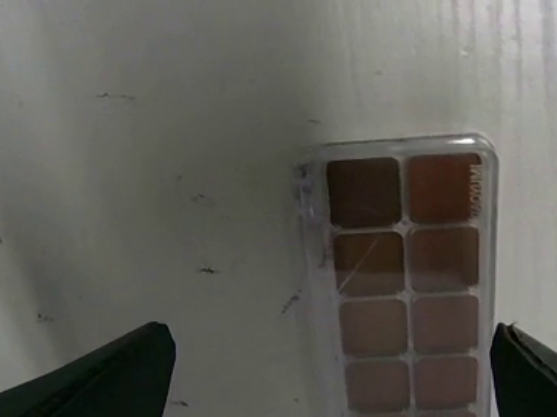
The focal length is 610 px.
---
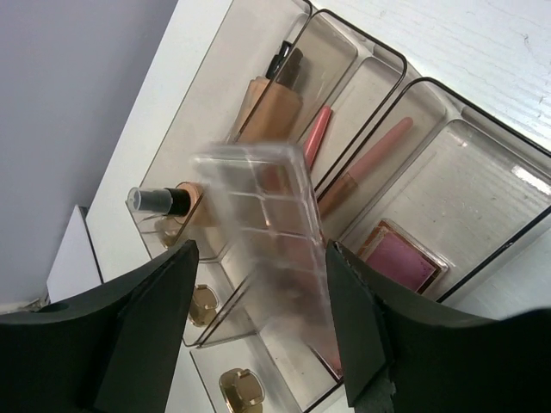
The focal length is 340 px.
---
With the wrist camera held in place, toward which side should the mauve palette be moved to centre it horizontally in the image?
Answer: left
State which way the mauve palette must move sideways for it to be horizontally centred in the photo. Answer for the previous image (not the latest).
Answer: left
